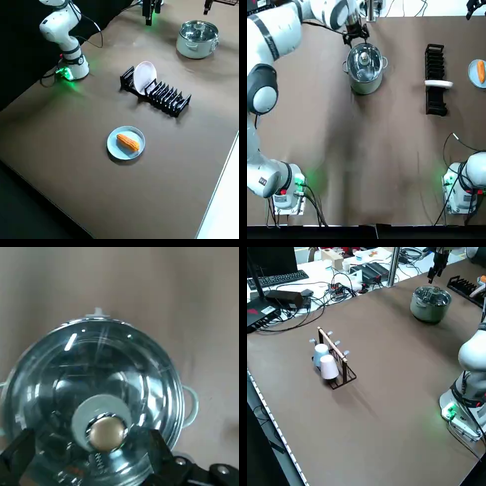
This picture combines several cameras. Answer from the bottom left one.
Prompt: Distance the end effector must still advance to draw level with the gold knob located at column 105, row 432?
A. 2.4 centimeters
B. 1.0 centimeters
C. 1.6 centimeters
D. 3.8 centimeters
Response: D.

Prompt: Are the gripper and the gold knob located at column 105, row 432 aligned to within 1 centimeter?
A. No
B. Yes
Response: A.

